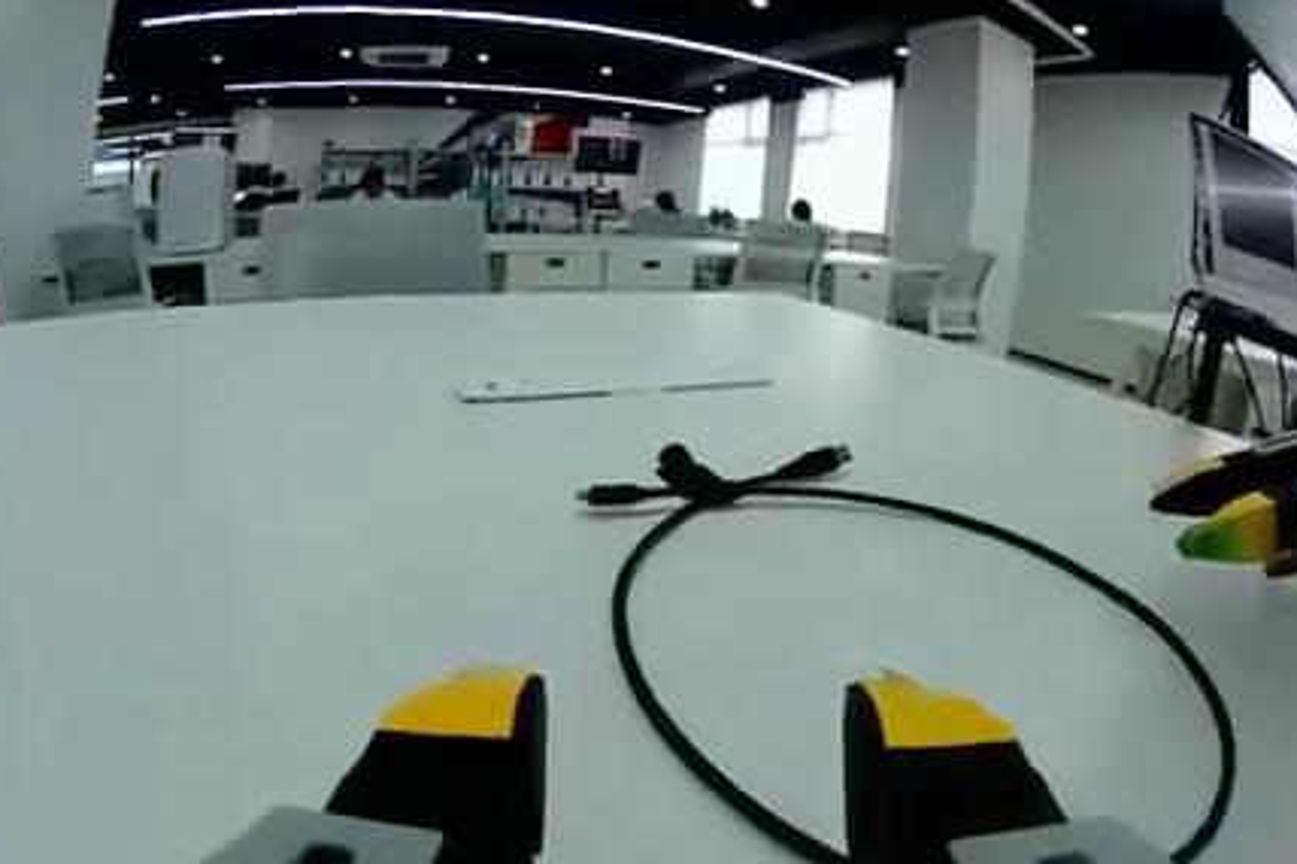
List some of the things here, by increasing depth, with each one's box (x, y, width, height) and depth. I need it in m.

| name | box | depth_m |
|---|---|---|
| office chair | [261, 200, 230, 100] | 1.049 |
| office chair | [727, 221, 103, 79] | 2.812 |
| office chair | [900, 249, 97, 94] | 3.488 |
| office chair | [627, 209, 85, 30] | 4.319 |

